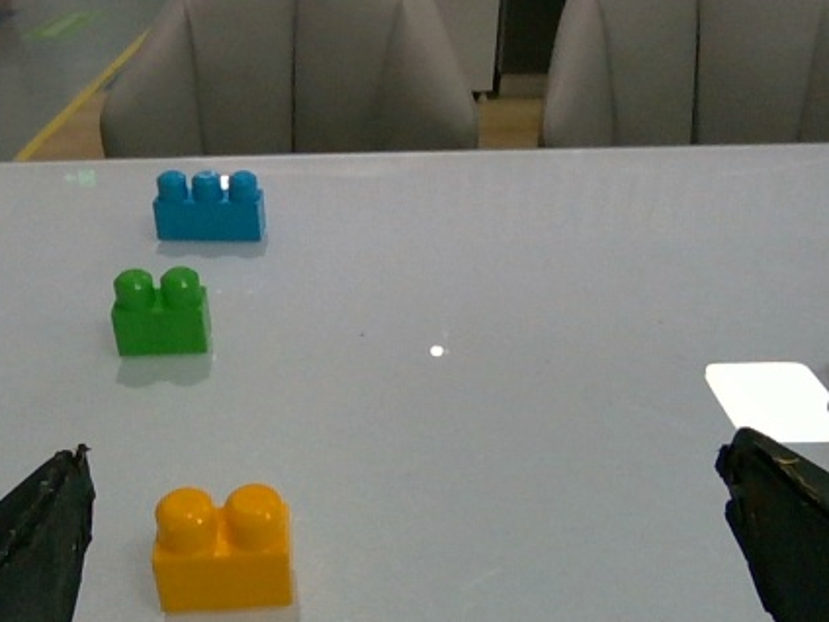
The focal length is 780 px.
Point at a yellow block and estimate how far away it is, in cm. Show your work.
Pixel: (221, 544)
Edge pixels: (154, 552), (291, 544)
Size in the image = sqrt((291 - 154)^2 + (552 - 544)^2) = 137 px
Actual size ≈ 6.3 cm
Distance from the camera = focal length * actual size / size in the image = 780 * 6.3 / 137 = 35.9 cm
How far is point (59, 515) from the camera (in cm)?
8.9
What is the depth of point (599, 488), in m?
0.436
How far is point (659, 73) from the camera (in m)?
1.017
